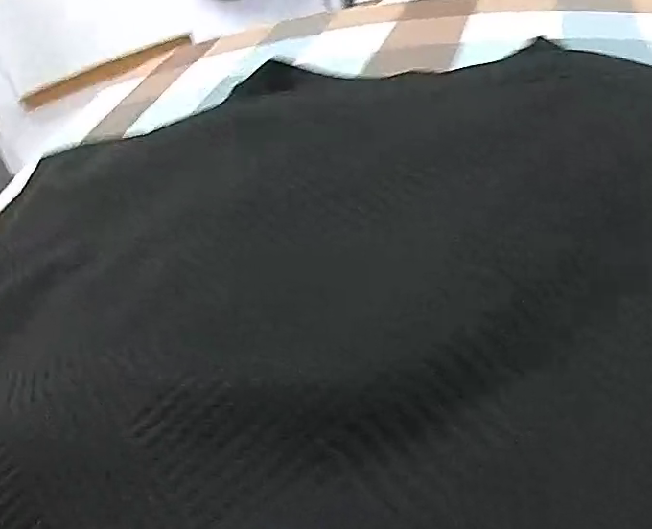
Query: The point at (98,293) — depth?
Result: 27.3 centimeters
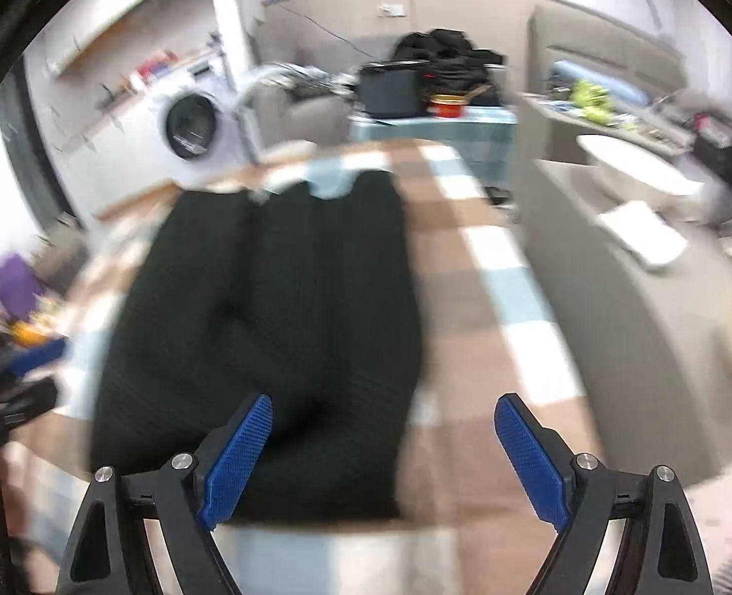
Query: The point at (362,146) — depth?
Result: 55.2 centimeters
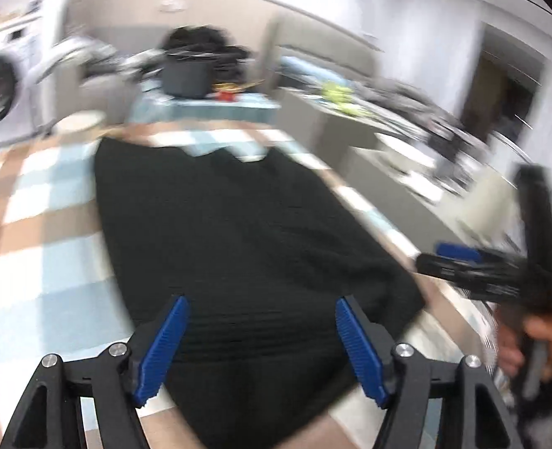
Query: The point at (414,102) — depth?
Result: 264.4 centimeters
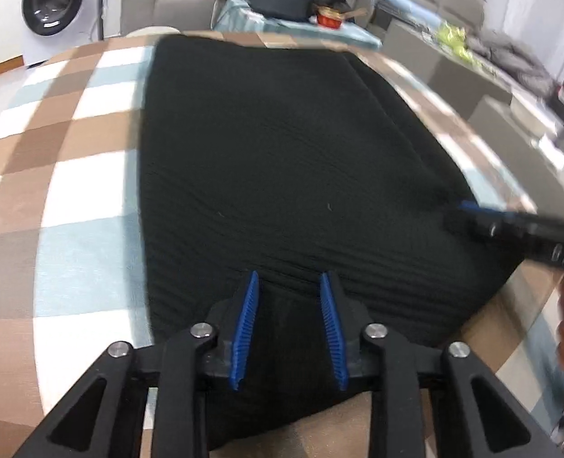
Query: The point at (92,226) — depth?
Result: 17.8 centimeters
